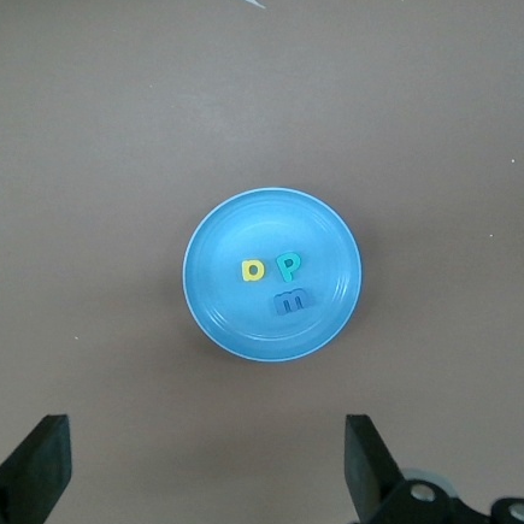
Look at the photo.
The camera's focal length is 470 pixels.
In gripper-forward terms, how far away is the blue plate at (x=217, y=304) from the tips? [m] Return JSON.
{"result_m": 0.369}

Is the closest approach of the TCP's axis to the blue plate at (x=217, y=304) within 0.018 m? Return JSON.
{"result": false}

